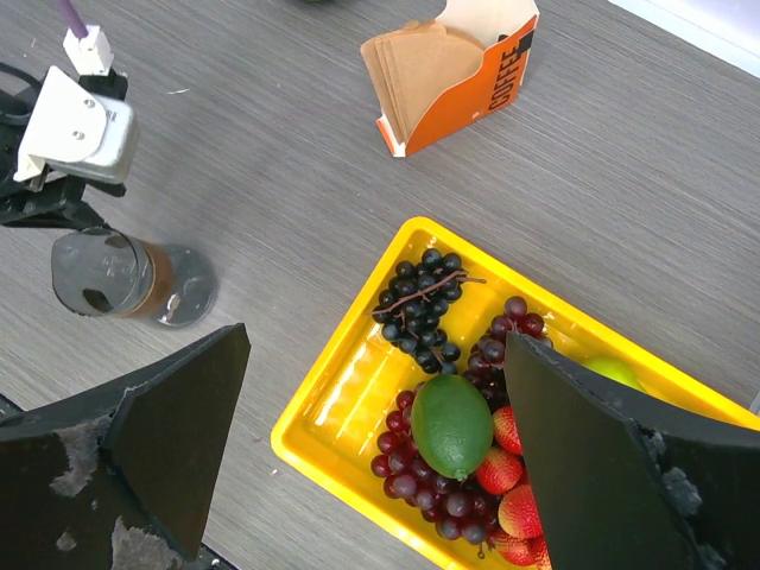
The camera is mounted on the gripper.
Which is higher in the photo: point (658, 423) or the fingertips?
In the photo, the fingertips appear higher than point (658, 423).

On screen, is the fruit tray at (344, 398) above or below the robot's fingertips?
In the shot, the fruit tray at (344, 398) is below the robot's fingertips.

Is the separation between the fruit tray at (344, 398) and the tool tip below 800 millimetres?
Yes

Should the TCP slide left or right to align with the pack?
Hmm, right.

